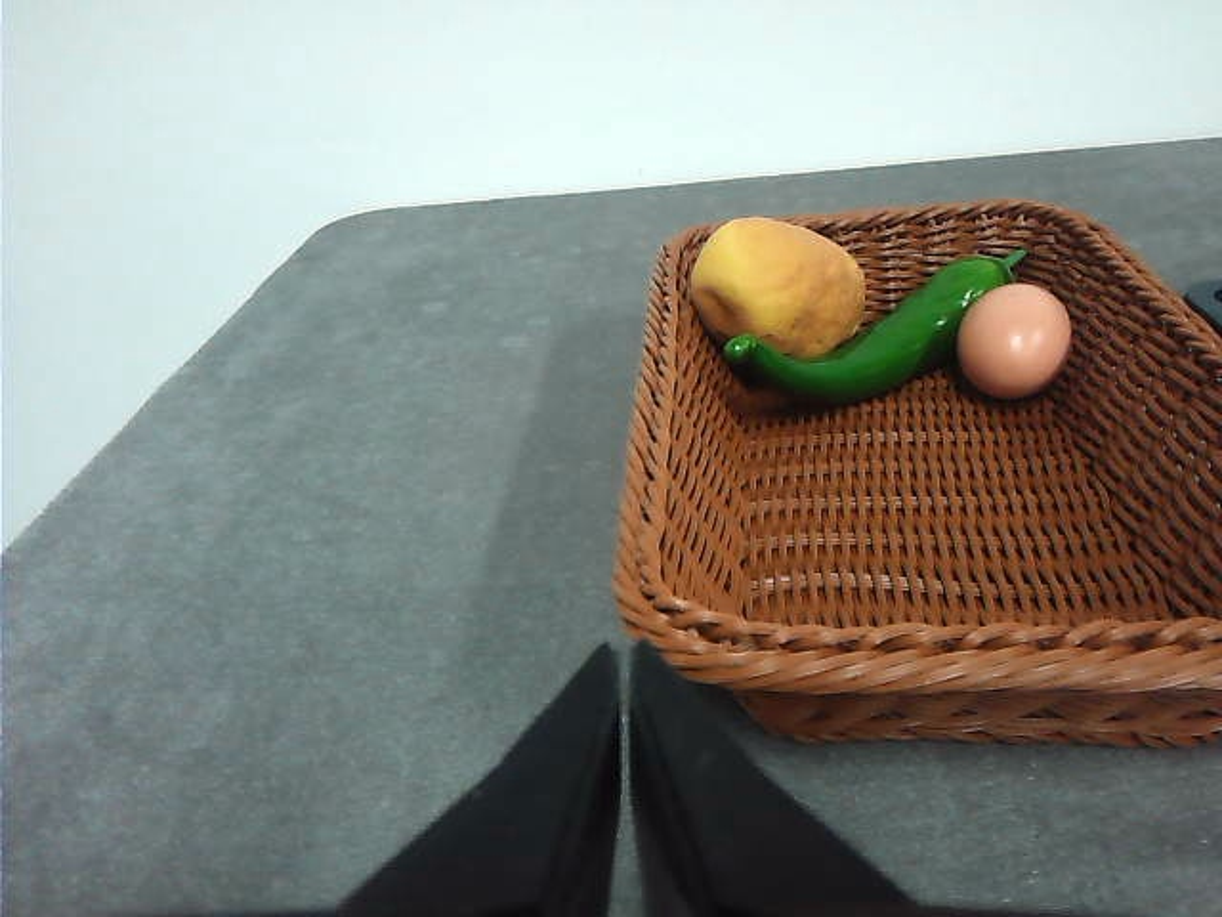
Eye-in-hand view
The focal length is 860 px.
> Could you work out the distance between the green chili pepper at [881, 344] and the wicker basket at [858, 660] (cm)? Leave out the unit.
20.5
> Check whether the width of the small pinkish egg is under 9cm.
yep
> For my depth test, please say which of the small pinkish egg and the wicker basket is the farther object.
small pinkish egg
